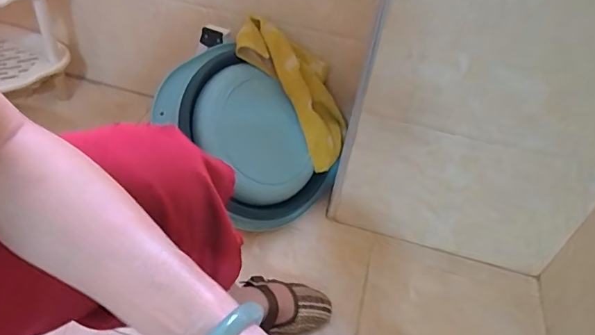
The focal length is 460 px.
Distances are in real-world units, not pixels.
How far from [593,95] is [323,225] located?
0.511m

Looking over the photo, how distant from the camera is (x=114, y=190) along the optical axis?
0.322m

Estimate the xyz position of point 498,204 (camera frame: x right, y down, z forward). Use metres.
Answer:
(0.340, 0.061, 0.803)

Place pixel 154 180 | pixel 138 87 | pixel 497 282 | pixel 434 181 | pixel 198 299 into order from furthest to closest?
1. pixel 138 87
2. pixel 497 282
3. pixel 434 181
4. pixel 154 180
5. pixel 198 299

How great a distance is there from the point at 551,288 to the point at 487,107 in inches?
14.19

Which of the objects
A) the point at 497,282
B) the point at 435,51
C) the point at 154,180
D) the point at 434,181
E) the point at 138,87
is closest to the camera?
the point at 154,180

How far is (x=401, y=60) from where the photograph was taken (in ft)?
2.196

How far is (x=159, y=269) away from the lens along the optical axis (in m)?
0.297

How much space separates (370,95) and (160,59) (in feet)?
1.887

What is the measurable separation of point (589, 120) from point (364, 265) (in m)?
0.436

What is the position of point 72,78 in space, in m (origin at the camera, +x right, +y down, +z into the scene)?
(-0.591, -0.234, 1.163)

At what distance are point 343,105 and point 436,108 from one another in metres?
0.329

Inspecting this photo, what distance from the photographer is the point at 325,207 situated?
3.171ft

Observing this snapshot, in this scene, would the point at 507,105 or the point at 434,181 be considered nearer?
the point at 507,105

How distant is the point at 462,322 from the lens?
84.4 centimetres

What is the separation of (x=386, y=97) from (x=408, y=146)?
10.4 centimetres

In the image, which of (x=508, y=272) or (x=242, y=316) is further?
(x=508, y=272)

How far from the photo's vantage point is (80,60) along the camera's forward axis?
1144 millimetres

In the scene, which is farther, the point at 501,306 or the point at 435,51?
the point at 501,306

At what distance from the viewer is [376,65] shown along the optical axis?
0.692m

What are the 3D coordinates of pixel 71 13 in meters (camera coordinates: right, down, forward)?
(-0.547, -0.372, 1.063)

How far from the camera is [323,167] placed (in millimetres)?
966

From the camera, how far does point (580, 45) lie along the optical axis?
610 mm
